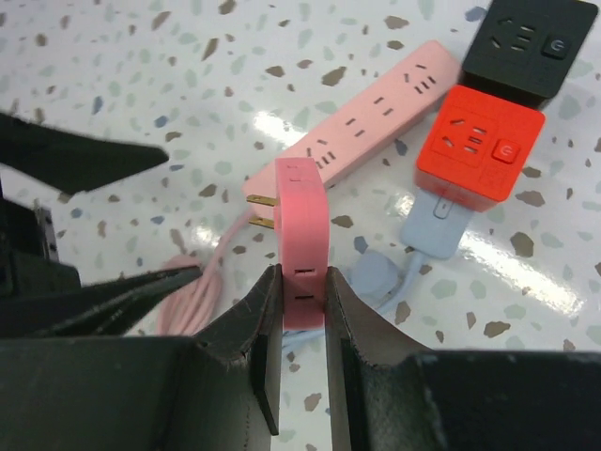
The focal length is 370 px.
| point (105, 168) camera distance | 23.6 centimeters |
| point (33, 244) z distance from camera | 22.2 centimeters |
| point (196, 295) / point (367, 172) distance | 19.7 centimeters |
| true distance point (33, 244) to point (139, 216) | 17.1 centimeters |
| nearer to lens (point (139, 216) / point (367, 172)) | point (367, 172) |
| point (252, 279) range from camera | 35.5 centimeters |
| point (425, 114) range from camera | 30.4 centimeters |
